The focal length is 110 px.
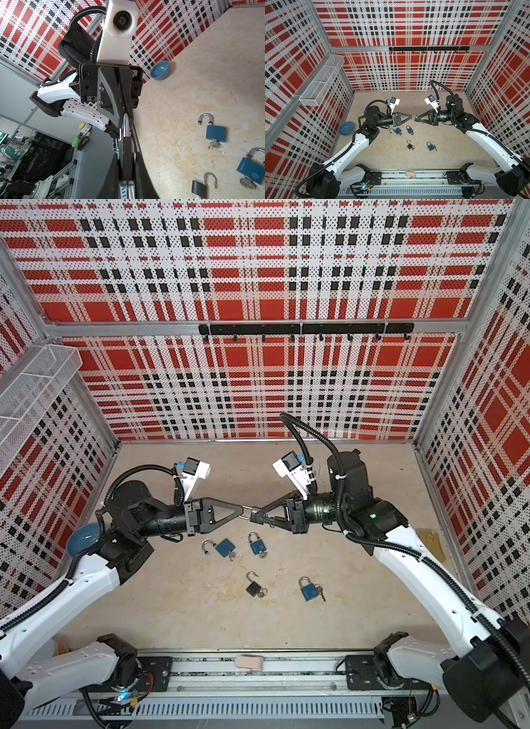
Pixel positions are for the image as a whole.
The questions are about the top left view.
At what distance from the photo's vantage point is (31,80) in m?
0.607

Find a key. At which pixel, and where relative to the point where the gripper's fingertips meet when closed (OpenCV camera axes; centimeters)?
[212, 144], offset (23.8, 7.3, 24.7)

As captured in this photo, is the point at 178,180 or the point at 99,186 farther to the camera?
the point at 99,186

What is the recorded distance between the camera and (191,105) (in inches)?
17.79

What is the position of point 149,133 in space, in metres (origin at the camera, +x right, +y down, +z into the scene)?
(0.073, 0.144, 0.512)

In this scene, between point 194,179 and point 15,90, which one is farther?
point 15,90

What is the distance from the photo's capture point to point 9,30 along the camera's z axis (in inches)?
19.13

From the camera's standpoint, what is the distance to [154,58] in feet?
2.372

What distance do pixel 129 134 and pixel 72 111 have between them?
0.419 m

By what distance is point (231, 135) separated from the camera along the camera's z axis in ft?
1.092

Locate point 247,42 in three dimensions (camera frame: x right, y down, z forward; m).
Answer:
(0.427, -0.201, 0.443)

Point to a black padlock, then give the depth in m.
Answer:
(126, 146), 0.088 m

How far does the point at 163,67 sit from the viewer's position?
0.660m

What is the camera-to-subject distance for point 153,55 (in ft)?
2.338

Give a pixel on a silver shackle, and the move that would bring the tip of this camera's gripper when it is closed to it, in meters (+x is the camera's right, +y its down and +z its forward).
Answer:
(126, 123), offset (0.002, -0.027, 0.009)

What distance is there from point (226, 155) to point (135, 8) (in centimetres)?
39.1

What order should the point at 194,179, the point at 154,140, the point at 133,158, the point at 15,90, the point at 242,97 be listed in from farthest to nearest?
the point at 15,90 > the point at 154,140 > the point at 242,97 > the point at 194,179 > the point at 133,158

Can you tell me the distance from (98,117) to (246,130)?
478 millimetres

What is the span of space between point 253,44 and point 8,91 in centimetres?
123.4

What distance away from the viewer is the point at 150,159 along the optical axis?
1.461ft
